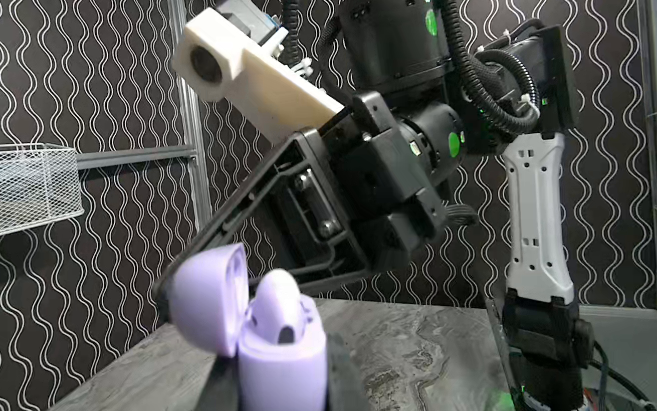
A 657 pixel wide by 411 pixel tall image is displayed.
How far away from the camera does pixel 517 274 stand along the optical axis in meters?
0.468

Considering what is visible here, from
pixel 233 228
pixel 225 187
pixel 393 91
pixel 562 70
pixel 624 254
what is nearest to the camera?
pixel 233 228

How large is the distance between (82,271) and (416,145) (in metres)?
0.748

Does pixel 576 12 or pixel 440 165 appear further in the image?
pixel 576 12

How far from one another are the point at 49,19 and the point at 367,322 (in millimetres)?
886

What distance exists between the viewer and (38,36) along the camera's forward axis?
56.9 centimetres

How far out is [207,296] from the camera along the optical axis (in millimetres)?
74

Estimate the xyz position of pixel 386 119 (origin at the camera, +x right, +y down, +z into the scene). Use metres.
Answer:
(0.024, -0.035, 0.142)

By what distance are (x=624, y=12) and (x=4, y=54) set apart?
1115mm

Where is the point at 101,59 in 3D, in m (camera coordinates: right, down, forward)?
(-0.532, -0.319, 0.699)

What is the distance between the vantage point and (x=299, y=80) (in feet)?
0.518

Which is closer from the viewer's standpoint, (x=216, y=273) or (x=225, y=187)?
(x=216, y=273)

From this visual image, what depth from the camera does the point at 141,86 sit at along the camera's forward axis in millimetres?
803

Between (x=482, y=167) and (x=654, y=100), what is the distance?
0.278 meters

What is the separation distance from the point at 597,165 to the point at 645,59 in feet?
0.597

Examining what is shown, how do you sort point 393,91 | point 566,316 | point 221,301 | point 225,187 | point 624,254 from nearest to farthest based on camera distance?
point 221,301 → point 393,91 → point 566,316 → point 624,254 → point 225,187

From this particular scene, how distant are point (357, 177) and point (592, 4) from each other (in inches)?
29.76

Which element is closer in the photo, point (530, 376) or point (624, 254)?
point (530, 376)

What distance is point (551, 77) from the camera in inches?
16.10

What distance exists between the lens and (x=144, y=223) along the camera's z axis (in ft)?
2.662

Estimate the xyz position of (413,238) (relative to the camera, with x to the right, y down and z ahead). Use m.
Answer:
(0.033, 0.012, 0.144)

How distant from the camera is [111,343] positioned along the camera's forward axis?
2.360 ft

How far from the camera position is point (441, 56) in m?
0.205
